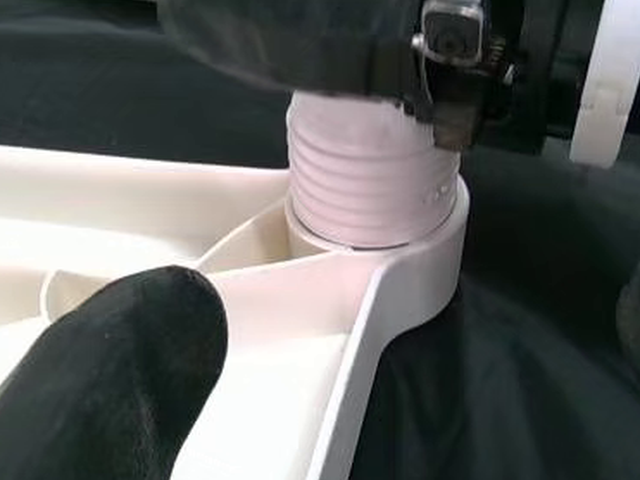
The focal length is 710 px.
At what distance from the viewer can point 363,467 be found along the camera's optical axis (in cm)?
16.6

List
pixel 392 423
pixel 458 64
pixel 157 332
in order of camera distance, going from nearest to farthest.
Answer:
pixel 157 332 → pixel 458 64 → pixel 392 423

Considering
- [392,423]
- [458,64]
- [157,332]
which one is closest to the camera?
[157,332]

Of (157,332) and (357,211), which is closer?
(157,332)

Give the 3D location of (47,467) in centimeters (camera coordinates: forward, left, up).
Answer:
(5.9, 2.3, -1.9)

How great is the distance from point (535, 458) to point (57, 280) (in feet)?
0.438

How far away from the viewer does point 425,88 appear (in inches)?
5.22

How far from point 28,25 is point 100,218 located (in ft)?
0.582

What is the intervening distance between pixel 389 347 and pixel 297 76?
85 mm

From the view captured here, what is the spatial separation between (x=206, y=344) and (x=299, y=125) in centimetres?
9.4

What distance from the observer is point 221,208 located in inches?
8.48

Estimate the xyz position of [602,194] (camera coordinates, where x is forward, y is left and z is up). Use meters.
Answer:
(0.238, -0.100, 0.016)

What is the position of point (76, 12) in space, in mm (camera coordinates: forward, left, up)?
(369, 128, 119)

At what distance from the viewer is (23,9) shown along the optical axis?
0.379 metres

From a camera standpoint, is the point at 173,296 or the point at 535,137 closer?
the point at 173,296

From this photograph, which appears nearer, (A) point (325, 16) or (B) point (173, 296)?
(B) point (173, 296)

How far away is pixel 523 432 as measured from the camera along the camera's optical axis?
0.170 meters

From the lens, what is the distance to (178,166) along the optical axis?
216 millimetres

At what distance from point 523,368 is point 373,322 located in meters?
0.046

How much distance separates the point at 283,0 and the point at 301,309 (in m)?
0.079

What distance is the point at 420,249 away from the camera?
0.609ft

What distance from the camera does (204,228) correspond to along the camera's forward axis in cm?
21.9

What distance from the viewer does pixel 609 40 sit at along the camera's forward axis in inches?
4.78
